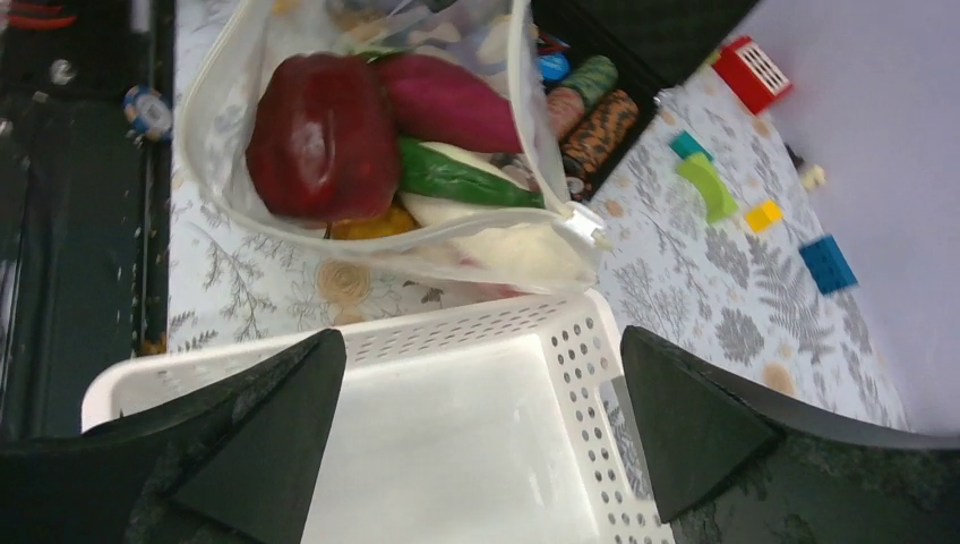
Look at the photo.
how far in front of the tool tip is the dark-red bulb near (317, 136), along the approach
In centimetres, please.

10 centimeters.

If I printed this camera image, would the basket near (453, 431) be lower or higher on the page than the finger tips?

Lower.

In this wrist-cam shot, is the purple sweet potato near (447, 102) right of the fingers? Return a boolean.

False

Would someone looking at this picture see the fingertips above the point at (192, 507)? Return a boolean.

True.

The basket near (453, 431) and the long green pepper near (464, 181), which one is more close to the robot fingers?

The long green pepper.

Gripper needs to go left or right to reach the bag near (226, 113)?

Left.

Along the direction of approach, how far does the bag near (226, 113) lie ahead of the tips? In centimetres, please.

10 centimeters.

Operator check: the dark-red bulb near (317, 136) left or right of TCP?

Left.

